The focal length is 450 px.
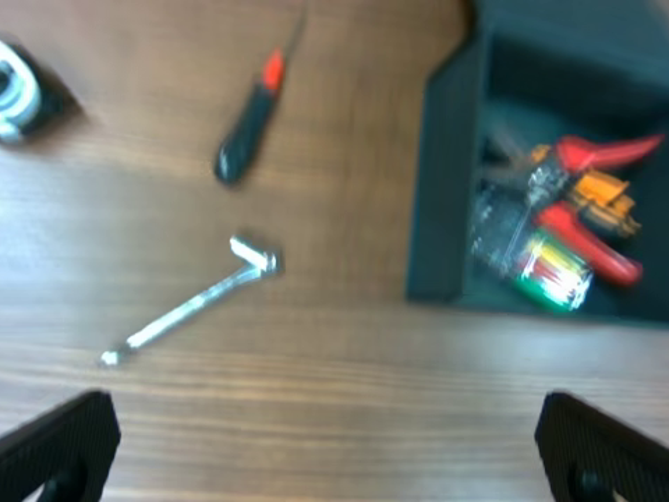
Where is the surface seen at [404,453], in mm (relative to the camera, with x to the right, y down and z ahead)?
(51, 147, 327)

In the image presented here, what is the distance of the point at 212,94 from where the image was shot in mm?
317

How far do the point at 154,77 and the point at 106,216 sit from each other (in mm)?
101

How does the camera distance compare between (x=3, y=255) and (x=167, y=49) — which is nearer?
(x=3, y=255)

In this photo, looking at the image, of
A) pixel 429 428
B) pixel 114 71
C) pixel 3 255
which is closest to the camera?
pixel 3 255

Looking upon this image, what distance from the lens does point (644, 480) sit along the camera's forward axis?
0.065 m

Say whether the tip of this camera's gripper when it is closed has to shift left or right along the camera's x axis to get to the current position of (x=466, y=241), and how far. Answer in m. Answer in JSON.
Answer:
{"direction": "right", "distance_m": 0.079}

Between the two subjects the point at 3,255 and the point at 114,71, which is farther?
the point at 114,71

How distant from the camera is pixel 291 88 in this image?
0.333 m

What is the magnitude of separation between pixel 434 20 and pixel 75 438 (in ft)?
1.275

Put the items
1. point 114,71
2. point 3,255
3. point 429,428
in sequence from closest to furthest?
point 3,255 < point 114,71 < point 429,428

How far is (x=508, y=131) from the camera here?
37.6 cm

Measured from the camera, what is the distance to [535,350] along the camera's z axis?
1.196 ft

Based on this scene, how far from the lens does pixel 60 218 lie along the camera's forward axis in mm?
283

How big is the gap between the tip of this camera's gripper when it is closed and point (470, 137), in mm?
226

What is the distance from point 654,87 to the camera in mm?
334

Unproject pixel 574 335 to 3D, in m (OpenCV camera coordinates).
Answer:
(0.200, 0.070, 0.376)

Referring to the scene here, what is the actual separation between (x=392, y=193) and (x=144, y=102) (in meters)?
0.186

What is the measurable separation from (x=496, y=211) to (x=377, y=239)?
3.92 inches

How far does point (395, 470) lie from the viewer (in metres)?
0.323

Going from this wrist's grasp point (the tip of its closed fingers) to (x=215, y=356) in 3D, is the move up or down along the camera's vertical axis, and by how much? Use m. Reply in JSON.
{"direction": "down", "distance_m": 0.036}

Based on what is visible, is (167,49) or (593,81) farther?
(593,81)

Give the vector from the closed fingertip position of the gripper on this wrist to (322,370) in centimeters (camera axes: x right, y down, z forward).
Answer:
(-0.7, 5.0, 22.2)

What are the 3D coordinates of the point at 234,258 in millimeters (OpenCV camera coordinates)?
(-68, 5, 309)

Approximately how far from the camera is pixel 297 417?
0.309 metres

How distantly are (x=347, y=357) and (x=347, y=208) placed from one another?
108mm

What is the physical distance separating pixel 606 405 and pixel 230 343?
0.315m
